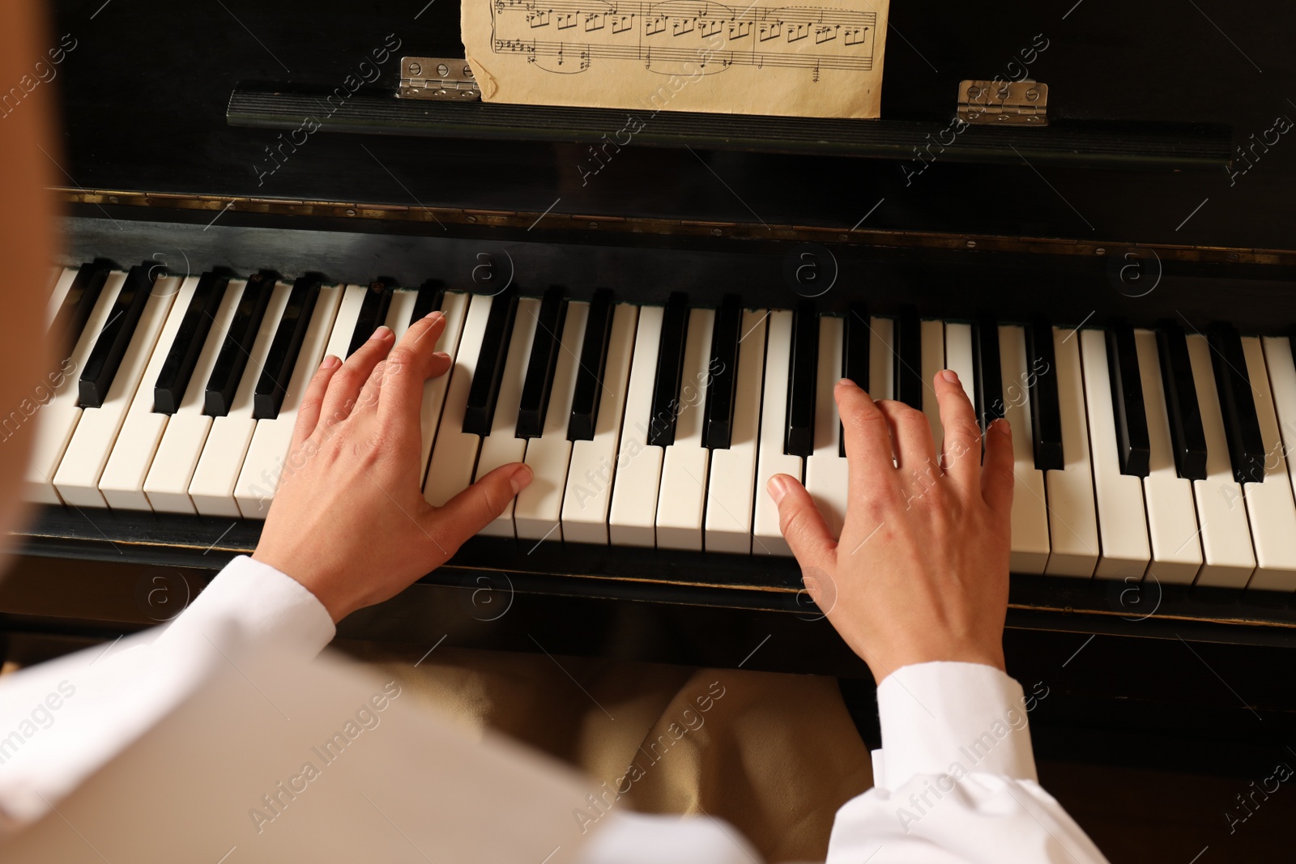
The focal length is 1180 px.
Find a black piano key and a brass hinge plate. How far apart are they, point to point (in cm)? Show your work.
Black piano key: at (1237, 404), depth ≈ 62.9 cm
Brass hinge plate: at (1003, 103), depth ≈ 60.9 cm
Gap in the image plane ≈ 20.2 cm
Depth gap = 62.9 − 60.9 = 2.0 cm
Total distance = √(gap in the image plane² + depth gap²) = √(20.2² + 2.0²) = 20.3 cm
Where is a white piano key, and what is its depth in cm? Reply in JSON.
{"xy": [1165, 481], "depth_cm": 61.2}
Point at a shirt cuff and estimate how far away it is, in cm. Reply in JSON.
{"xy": [259, 609], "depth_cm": 58.7}
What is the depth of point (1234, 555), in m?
0.590
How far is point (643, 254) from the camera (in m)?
0.654
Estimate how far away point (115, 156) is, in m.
0.657
